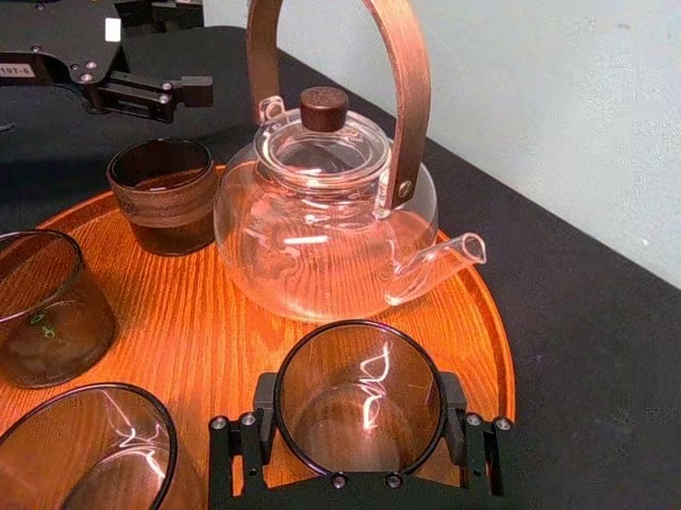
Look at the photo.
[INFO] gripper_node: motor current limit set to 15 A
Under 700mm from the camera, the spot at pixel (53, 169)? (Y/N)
Y.
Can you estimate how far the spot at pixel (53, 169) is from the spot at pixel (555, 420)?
The straight-line distance between the spot at pixel (555, 420) and the spot at pixel (53, 169) is 458mm.
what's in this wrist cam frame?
A glass teapot with an arched handle and several dark-tinted glass cups sit on a round orange-brown wooden tray on a black surface, with a gripper in the foreground and part of another black robot arm behind.
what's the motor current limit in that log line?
15 A
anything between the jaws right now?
a tinted glass cup
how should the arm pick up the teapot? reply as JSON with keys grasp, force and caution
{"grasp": "top of the arched handle", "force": "firm enough not to slip, no squeezing of the glass", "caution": "keep it upright and don't knock the spout or the loose lid"}
